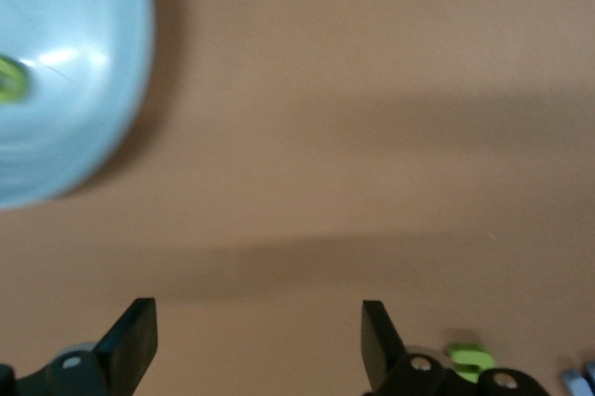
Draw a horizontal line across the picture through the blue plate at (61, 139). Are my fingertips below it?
Yes.
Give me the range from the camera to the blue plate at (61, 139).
It's 21.7 cm away.
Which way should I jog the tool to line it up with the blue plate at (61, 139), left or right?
Confirmed: left.
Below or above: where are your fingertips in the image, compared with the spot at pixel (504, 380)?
The fingertips appear above the spot at pixel (504, 380) in the image.
